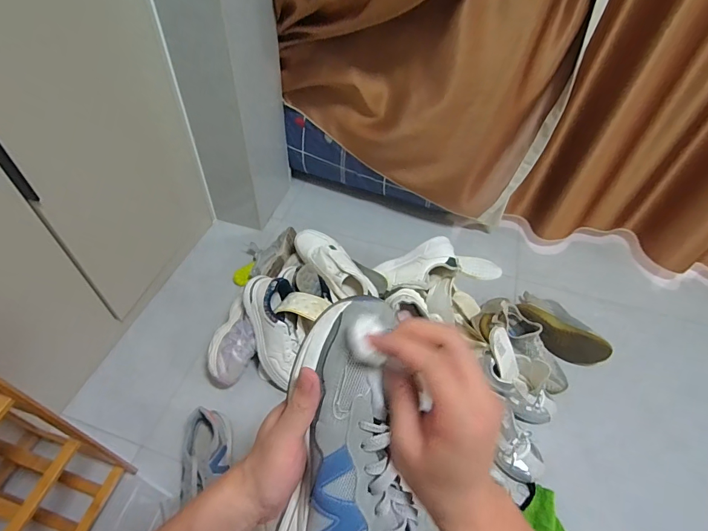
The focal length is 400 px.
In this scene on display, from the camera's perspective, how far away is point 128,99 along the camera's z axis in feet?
2.758

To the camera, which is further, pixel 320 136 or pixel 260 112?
pixel 320 136

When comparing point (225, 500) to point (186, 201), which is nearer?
point (225, 500)

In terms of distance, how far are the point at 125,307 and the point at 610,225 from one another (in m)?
1.571

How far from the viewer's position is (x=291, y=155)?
4.900 ft

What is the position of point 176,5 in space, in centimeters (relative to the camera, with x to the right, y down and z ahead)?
(-41.7, -60.7, 90.6)

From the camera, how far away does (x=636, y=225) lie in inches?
53.85

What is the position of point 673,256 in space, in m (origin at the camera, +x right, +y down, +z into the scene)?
(1.003, -0.029, 1.301)

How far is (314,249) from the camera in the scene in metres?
1.110

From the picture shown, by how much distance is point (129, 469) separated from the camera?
85.2 cm

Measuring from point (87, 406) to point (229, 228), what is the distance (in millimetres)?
669

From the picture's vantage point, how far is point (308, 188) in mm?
1516

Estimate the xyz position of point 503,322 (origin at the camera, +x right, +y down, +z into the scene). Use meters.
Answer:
(0.395, 0.153, 1.080)

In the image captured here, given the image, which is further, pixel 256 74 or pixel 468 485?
pixel 256 74

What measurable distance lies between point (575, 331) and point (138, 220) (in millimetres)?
1190

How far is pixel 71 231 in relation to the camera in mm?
883

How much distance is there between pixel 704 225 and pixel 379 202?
98.3cm

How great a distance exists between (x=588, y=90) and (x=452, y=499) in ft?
3.768

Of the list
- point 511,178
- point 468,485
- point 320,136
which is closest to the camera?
point 468,485

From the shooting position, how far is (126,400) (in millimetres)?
1001

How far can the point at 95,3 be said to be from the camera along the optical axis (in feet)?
2.073

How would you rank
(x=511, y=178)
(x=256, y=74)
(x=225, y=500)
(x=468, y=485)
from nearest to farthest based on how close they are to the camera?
(x=468, y=485) → (x=225, y=500) → (x=256, y=74) → (x=511, y=178)

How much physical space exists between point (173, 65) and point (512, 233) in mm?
1202
